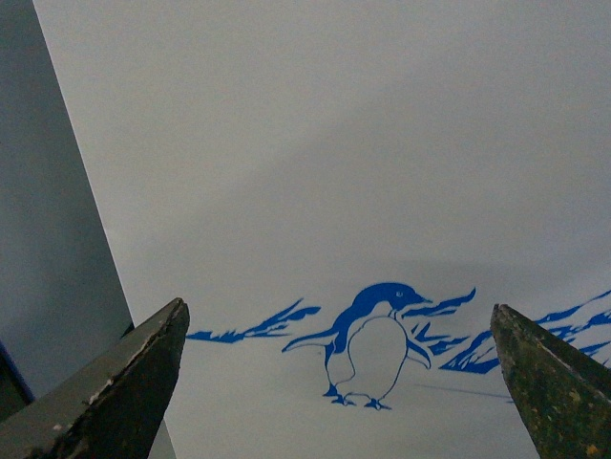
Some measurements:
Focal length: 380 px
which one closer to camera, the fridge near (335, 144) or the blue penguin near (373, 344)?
fridge
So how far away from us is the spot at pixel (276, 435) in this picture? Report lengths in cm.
32.9
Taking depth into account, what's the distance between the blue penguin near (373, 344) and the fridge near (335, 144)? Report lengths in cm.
14.0
